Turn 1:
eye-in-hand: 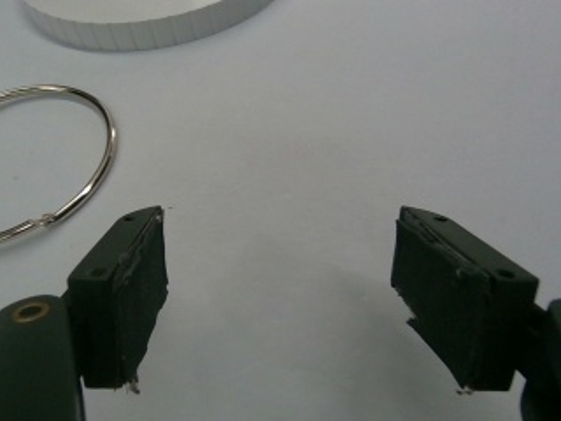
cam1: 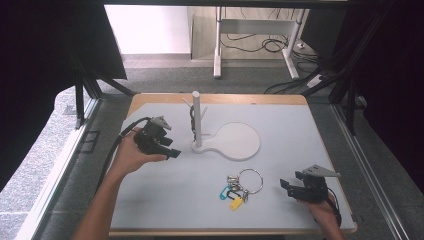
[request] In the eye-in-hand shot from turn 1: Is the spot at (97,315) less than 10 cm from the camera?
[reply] yes
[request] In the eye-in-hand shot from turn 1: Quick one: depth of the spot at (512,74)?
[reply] 17.8 cm
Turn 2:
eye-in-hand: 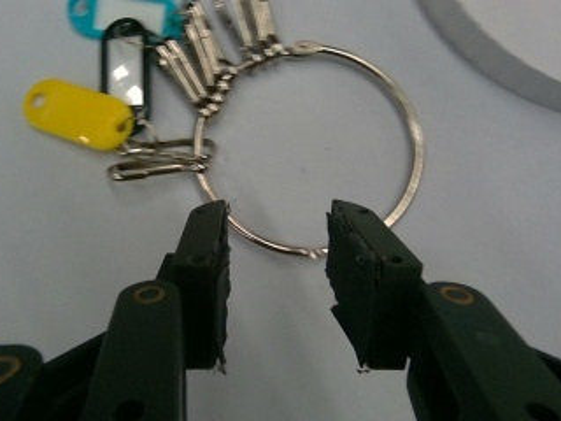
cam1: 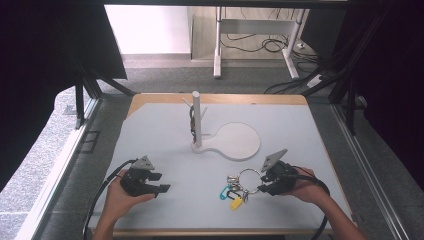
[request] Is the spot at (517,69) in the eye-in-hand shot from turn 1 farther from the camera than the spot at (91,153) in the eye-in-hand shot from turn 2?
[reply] yes
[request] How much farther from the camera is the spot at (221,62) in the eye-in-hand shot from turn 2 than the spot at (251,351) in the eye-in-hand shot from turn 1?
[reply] 3.7 cm
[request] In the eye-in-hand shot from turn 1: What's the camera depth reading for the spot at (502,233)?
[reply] 13.6 cm
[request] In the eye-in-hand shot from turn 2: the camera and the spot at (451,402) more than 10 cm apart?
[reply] no
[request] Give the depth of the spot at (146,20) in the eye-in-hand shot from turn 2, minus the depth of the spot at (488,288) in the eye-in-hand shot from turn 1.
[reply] 8.4 cm
